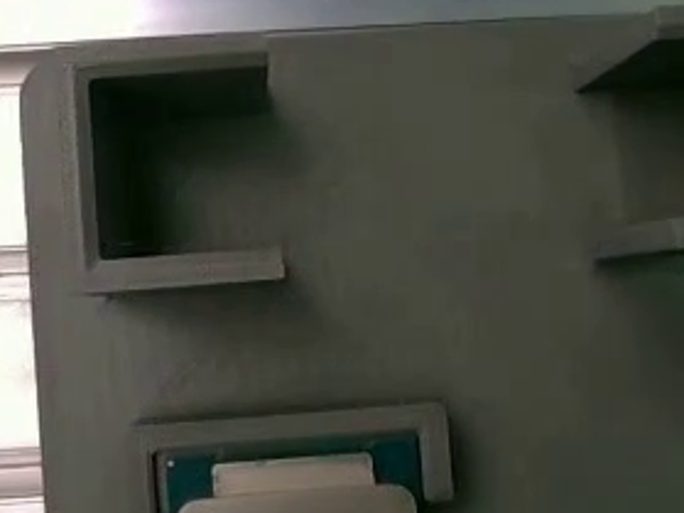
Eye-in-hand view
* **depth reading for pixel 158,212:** 0.18 metres
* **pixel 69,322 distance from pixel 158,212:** 0.03 metres
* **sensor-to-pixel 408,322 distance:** 0.19 metres
